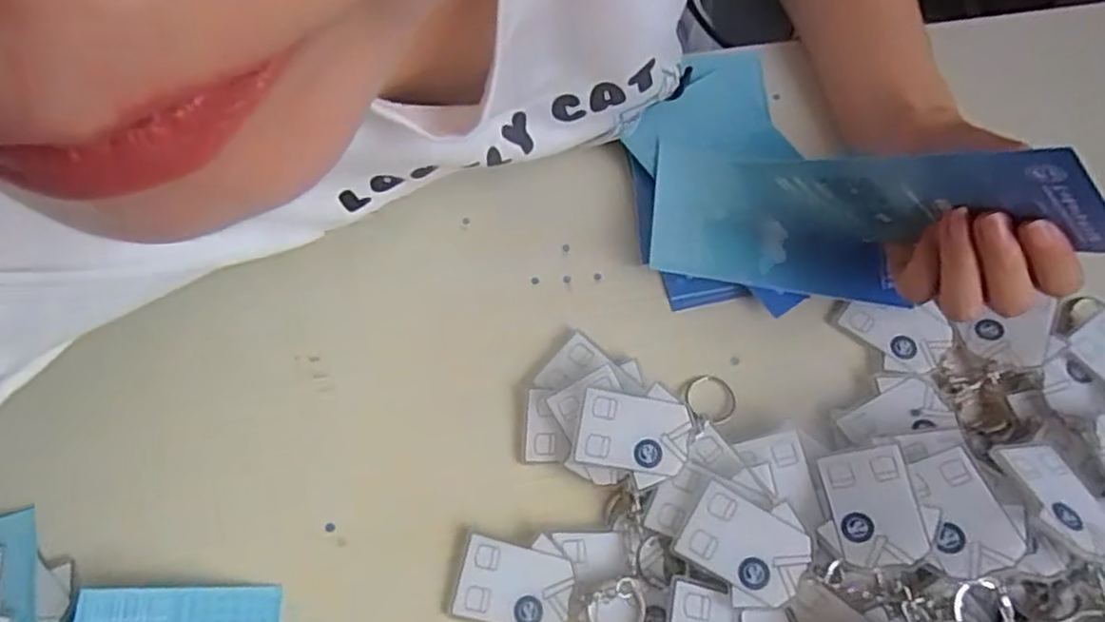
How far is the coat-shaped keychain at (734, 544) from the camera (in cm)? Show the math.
Edges: (691, 513), (800, 576)
Actual size ≈ 5.3 cm
Size in the image = sqrt((800 - 691)^2 + (576 - 513)^2) = 126 px
Focal length ≈ 720 px
Depth = focal length * actual size / size in the image = 720 * 5.3 / 126 = 30.3 cm
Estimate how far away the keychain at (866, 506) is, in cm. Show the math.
Edges: (862, 448), (890, 565)
Actual size ≈ 5.0 cm
Size in the image = sqrt((890 - 862)^2 + (565 - 448)^2) = 120 px
Depth = focal length * actual size / size in the image = 720 * 5.0 / 120 = 30.0 cm
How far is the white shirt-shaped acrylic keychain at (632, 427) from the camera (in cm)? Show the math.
Edges: (579, 425), (688, 442)
Actual size ≈ 5.0 cm
Size in the image = sqrt((688 - 579)^2 + (442 - 425)^2) = 110 px
Depth = focal length * actual size / size in the image = 720 * 5.0 / 110 = 32.7 cm
